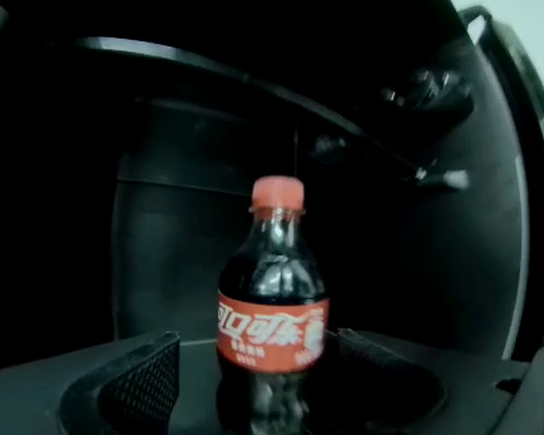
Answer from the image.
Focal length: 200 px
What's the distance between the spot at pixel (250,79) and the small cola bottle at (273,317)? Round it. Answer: 11 centimeters
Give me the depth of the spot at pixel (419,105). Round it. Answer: 16 centimeters
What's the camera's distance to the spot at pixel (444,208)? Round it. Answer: 16 centimeters
